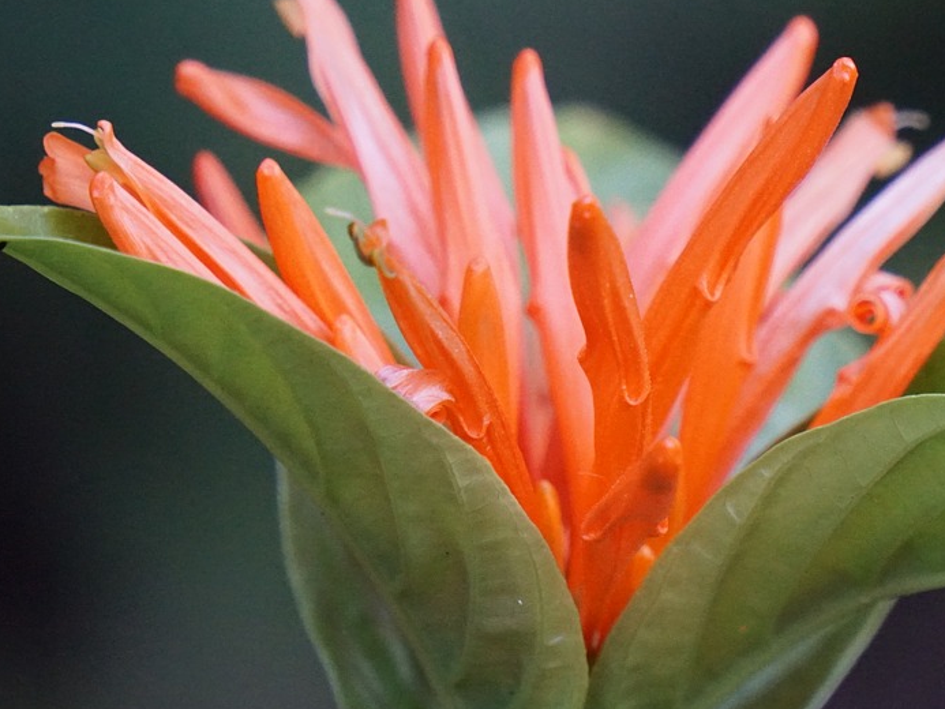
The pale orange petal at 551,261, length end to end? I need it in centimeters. 2.9 centimeters
